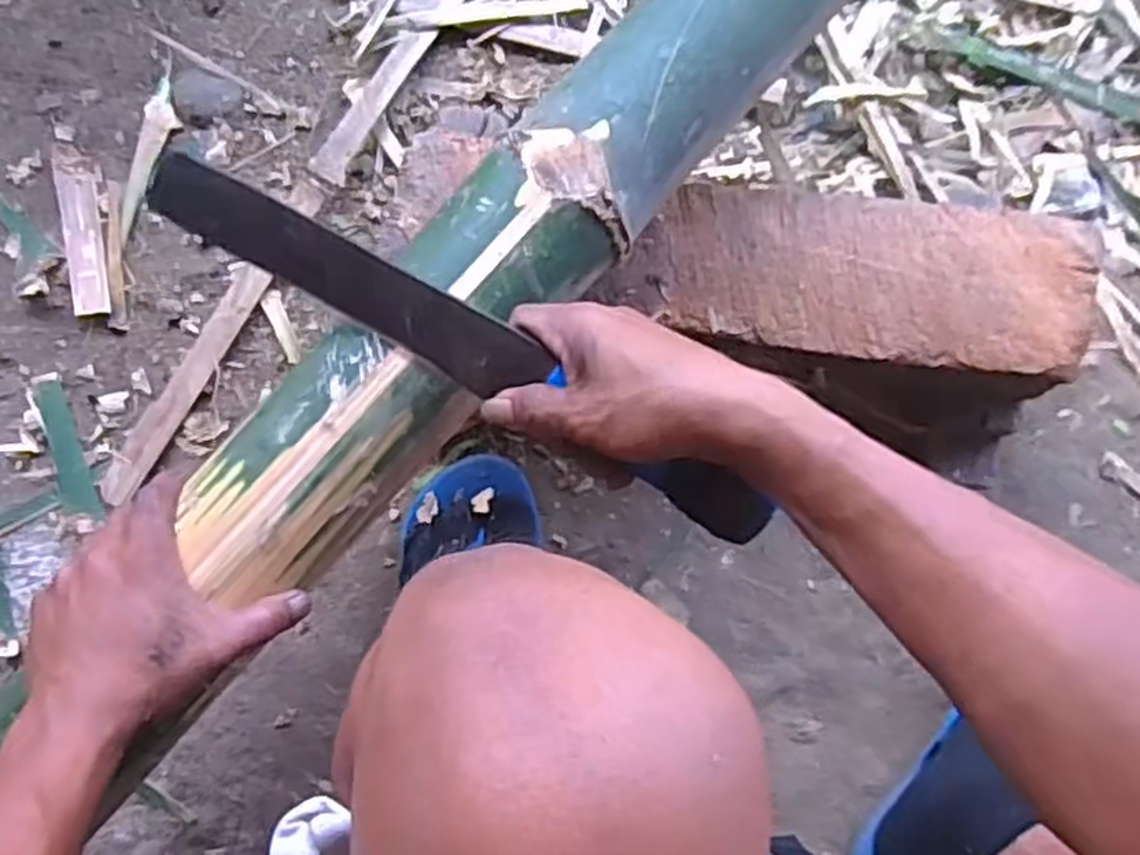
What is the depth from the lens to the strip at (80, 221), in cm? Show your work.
Edges: (70, 146), (89, 319)
Real size across the view: about 13.8 cm
Size in pixels = sqrt((89 - 70)^2 + (319 - 146)^2) = 174 px
Focal length: about 890 px
Distance = focal length * real size / size in pixels = 890 * 13.8 / 174 = 70.6 cm
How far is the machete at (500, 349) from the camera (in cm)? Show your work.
Edges: (155, 165), (768, 521)
Real size across the view: about 36.4 cm
Size in pixels = sqrt((768 - 155)^2 + (521 - 165)^2) = 709 px
Distance = focal length * real size / size in pixels = 890 * 36.4 / 709 = 45.7 cm
